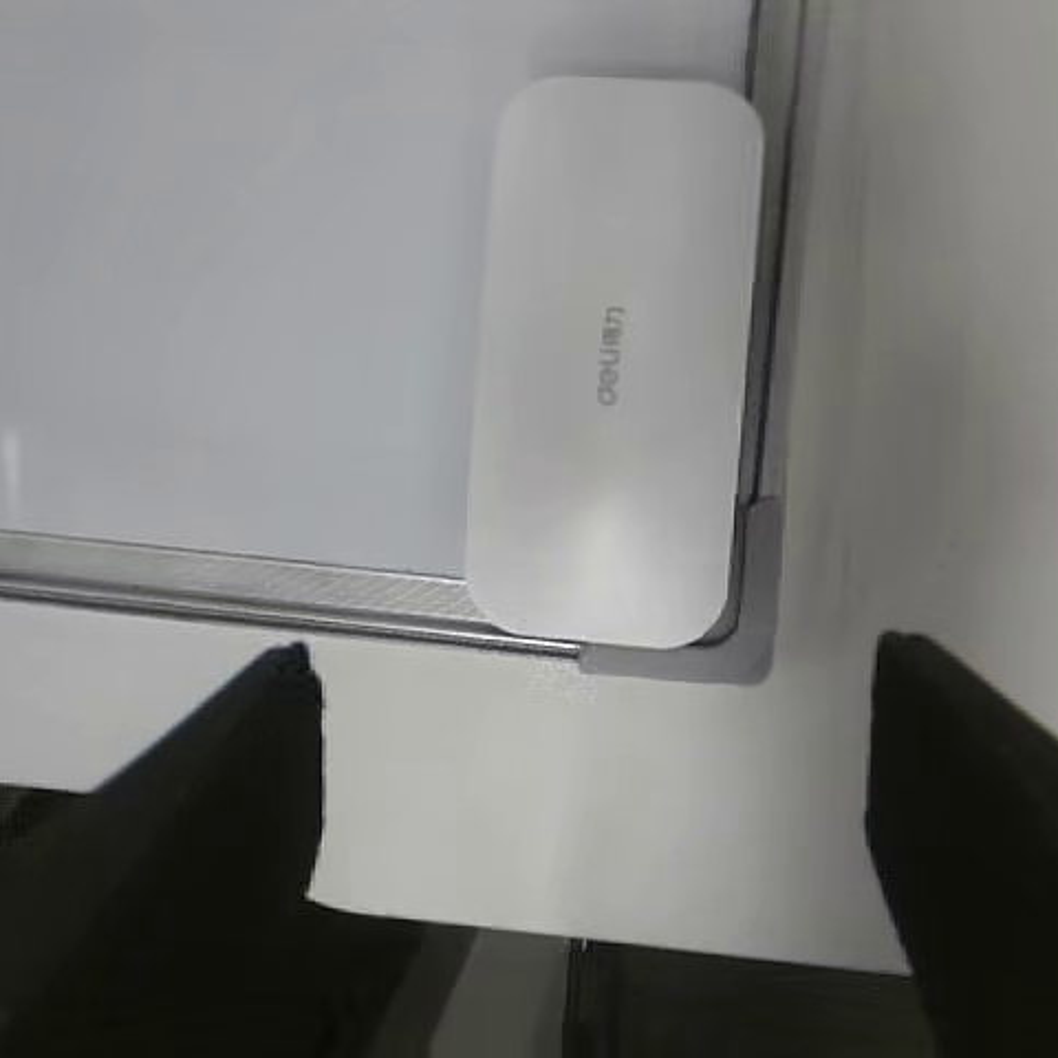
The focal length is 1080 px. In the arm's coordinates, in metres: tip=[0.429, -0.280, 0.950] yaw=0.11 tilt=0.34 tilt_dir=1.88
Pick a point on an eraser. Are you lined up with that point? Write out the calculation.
Eraser: pixel (611, 364)
Going straight down, the gripper lands at: (620, 542)
Offset right in the picture ≈ -0.002 m
Offset up in the picture ≈ 0.043 m
Picture right, in the arm's axes = (cos(yaw), sin(yaw)) = (cos(0.11), sin(0.11)) = (0.994, 0.110)
Picture up, in the arm's axes = (-sin(yaw), cos(yaw)) = (-0.110, 0.994)
Move = offset right × picture right + offset up × picture up = -0.002 × (0.994, 0.110) + 0.043 × (-0.110, 0.994) = (-0.007, 0.043) m
Goal = tip + move = (0.429, -0.280) + (-0.007, 0.043) = (0.422, -0.237) m
Distance to move = √((-0.007)² + 0.043²) = 0.044 m
Lined up (within 0.02 m)? 0.044 ≥ 0.02, so no
